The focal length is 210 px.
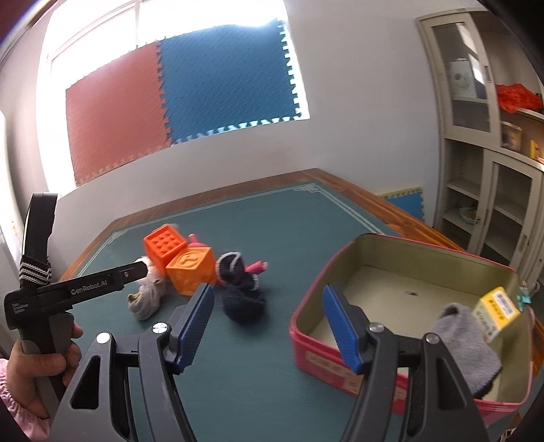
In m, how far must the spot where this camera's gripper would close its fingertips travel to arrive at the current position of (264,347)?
0.110

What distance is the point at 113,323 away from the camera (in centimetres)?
24.2

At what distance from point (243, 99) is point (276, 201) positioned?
49.6 cm

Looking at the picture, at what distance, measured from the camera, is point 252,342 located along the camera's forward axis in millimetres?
206

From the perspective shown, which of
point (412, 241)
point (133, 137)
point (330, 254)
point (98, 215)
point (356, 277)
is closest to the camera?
point (412, 241)

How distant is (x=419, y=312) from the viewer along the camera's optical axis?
0.593 feet

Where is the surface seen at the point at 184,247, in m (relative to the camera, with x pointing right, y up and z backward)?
(-0.131, -0.025, -0.308)

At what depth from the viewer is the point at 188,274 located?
0.875ft

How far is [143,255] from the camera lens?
430 millimetres

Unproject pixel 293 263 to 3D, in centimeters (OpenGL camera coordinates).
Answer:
(4.0, -4.9, -32.0)

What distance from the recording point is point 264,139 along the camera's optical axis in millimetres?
800

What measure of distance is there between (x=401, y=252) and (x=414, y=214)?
1.110m

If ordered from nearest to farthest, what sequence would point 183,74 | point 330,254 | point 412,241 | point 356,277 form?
point 412,241 < point 356,277 < point 330,254 < point 183,74

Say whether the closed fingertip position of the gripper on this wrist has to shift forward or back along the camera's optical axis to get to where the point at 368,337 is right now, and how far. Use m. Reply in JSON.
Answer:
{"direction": "back", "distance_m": 0.063}

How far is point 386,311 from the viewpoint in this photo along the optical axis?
0.199m

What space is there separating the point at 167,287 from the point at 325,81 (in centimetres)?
94.9

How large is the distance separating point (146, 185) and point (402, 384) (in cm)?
97.7

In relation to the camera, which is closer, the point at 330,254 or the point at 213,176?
the point at 330,254

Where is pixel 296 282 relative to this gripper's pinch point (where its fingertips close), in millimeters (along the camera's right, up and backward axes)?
(39, -33, -153)

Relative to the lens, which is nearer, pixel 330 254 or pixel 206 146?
pixel 330 254

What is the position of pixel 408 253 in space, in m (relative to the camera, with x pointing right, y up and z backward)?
(0.184, -0.029, -0.227)

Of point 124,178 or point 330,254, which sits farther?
point 124,178

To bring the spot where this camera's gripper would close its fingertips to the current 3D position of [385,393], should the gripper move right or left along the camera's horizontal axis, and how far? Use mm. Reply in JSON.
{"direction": "right", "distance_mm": 32}

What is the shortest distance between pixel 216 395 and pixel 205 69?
38.92 inches

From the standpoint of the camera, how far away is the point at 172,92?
663 millimetres

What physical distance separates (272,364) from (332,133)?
90.6cm

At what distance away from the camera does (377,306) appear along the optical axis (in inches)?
8.23
